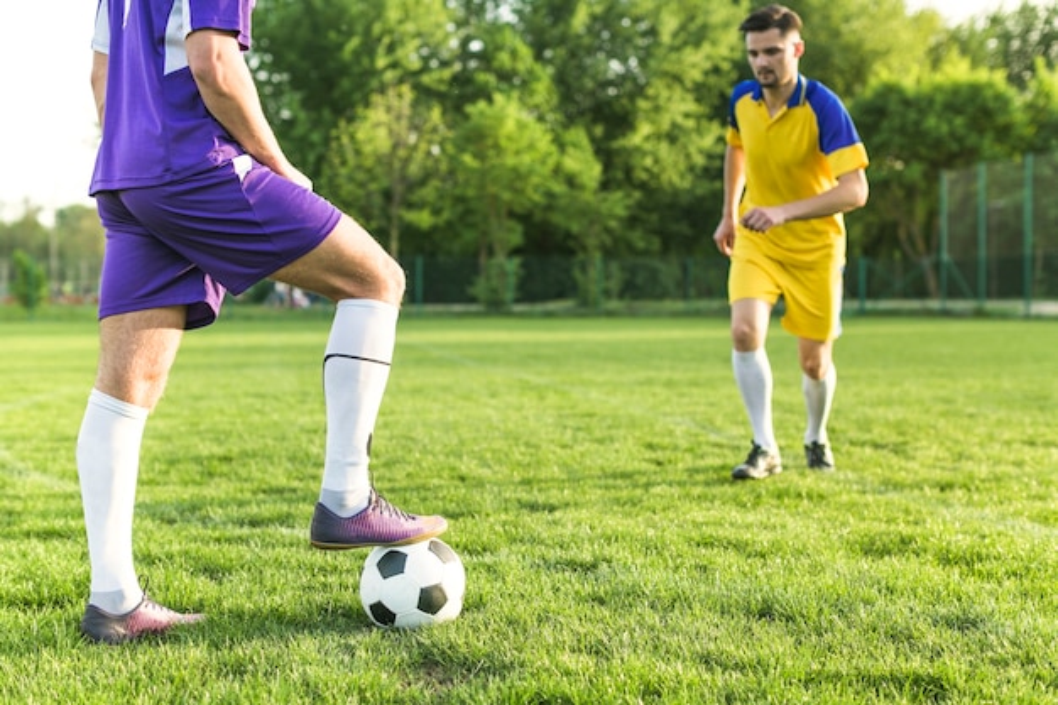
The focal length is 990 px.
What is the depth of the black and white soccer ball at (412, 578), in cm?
283.8
